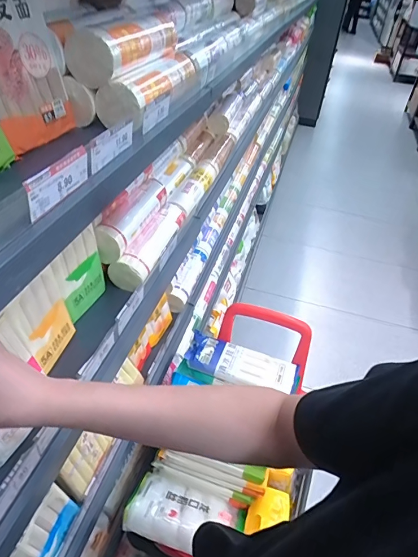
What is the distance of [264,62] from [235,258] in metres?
1.027

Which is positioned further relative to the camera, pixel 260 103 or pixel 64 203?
pixel 260 103

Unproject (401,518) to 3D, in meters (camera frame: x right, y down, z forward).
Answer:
(0.108, 0.134, 0.220)

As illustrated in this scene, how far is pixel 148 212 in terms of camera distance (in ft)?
2.665

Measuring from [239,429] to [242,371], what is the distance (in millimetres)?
591

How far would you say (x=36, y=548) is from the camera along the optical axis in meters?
0.605

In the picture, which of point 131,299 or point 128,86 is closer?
point 128,86

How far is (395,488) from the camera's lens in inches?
9.28

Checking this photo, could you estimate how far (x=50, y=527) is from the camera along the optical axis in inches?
24.79

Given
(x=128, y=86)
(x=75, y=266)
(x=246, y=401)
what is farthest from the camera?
(x=75, y=266)

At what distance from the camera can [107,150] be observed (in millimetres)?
467

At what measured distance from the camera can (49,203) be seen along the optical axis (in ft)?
1.245

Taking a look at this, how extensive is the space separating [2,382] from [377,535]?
12.25 inches

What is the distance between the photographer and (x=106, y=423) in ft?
1.248

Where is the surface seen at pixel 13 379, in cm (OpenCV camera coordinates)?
(-17.6, 9.1, 35.5)

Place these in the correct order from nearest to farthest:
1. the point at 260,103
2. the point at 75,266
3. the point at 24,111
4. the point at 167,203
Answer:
the point at 24,111, the point at 75,266, the point at 167,203, the point at 260,103

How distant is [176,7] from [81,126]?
0.485m

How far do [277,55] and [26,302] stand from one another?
2198 millimetres

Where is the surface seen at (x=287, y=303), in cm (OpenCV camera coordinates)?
(49.9, 15.9, 249.8)

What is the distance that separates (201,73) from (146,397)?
625mm

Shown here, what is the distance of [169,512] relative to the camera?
83.0cm

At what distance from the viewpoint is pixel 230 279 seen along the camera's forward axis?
6.684ft

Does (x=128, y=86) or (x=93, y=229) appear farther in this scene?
(x=93, y=229)
